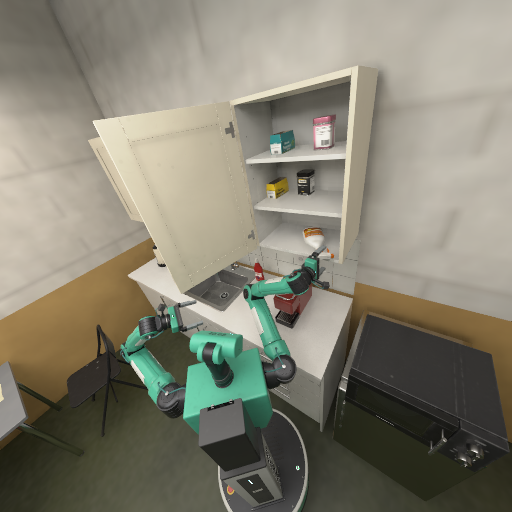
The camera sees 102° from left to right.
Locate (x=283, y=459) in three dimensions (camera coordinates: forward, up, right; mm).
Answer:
(1304, -1284, 174)

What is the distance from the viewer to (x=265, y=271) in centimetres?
187.2

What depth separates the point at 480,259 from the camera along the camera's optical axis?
0.940 meters

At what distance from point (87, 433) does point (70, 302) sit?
119.3cm

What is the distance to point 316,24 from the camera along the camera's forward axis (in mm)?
825

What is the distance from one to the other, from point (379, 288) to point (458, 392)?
62.9 cm

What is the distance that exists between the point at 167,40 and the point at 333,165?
1.224 metres

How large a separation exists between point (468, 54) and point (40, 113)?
103.95 inches

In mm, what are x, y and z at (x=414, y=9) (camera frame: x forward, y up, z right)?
(678, 808, 520)

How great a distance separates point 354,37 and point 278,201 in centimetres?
68.0

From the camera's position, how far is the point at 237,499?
1199mm

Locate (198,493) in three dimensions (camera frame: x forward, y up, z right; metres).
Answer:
(1.432, -1.645, -0.398)

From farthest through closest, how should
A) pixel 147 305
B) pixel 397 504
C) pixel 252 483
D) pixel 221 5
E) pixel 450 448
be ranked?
1. pixel 147 305
2. pixel 397 504
3. pixel 221 5
4. pixel 252 483
5. pixel 450 448

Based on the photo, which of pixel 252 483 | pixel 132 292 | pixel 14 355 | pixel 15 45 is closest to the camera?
pixel 252 483

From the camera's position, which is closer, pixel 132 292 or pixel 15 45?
pixel 15 45

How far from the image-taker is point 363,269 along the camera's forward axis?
130.3 cm

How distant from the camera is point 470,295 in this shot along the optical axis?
104.2 cm

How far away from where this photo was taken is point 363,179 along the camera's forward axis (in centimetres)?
99.0

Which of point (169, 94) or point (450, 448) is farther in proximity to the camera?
point (169, 94)

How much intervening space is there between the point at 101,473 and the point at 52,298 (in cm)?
150.9

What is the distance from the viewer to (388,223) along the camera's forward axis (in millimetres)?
1075

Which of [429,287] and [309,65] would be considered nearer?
[309,65]

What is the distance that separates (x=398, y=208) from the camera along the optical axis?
1.013m
